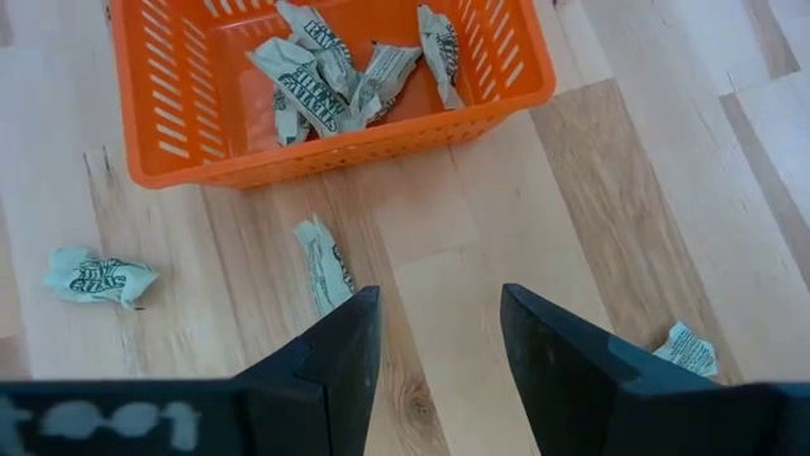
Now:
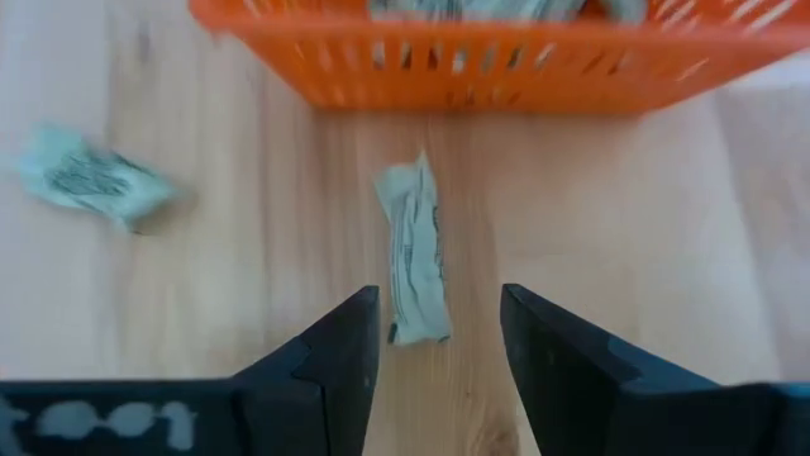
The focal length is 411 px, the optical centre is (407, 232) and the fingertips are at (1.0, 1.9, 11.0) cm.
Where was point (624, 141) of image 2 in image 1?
[468, 156]
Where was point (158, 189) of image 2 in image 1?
[147, 275]
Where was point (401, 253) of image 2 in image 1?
[318, 282]
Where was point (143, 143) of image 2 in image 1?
[127, 246]
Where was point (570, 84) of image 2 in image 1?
[415, 138]
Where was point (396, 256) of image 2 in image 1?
[315, 285]
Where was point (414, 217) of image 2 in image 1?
[320, 257]
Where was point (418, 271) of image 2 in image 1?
[333, 291]
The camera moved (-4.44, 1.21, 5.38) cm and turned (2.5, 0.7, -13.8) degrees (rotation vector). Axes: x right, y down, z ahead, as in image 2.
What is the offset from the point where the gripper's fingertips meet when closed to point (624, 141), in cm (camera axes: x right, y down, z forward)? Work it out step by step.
Same point in image 1: (468, 156)
Lens distortion: small
Without the rotation = (468, 156) rotated by (-2.5, -0.7, 13.8) degrees = (477, 190)
Shift in x = 477 - 624 = -147 px
Pixels from centre = 477 - 407 = 70 px
Depth = (focal length × move right - pixels from centre × move ahead) / shift = (411 × (-4.44) - 70 × 5.38) / (-147) = (-1824.84 - 376.6) / (-147) = -2201.44 / (-147) = 15.0 cm
Right of the camera = (x - centre x) × depth / focal length = (624 - 407) × 15.0 / 411 = 7.9 cm
Down from the camera = (y - centre y) × depth / focal length = (141 - 232) × 15.0 / 411 = -3.3 cm
From the fingertips = (right, down, depth) - fingertips = (7.9, -3.3, 15.0) - (1.0, 1.9, 11.0) = (6.9, -5.2, 4.0) cm
Between the fingers? no
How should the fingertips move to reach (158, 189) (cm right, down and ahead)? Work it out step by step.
Same point in image 1: (147, 275)
Lens distortion: small
Without the rotation = (147, 275) rotated by (-2.5, -0.7, 13.8) degrees = (134, 229)
Shift in y = 229 - 189 = 40 px
Pixels from centre = 229 - 232 = -3 px
Depth = (focal length × move down - pixels from centre × move ahead) / shift = (411 × 1.21 - (-3) × 5.38) / 40 = (497.31 - (-16.14)) / 40 = 513.45 / 40 = 12.8 cm
Right of the camera = (x - centre x) × depth / focal length = (158 - 407) × 12.8 / 411 = -7.8 cm
Down from the camera = (y - centre y) × depth / focal length = (189 - 232) × 12.8 / 411 = -1.3 cm
From the fingertips = (right, down, depth) - fingertips = (-7.8, -1.3, 12.8) - (1.0, 1.9, 11.0) = (-8.8, -3.2, 1.8) cm
Between the fingers? no
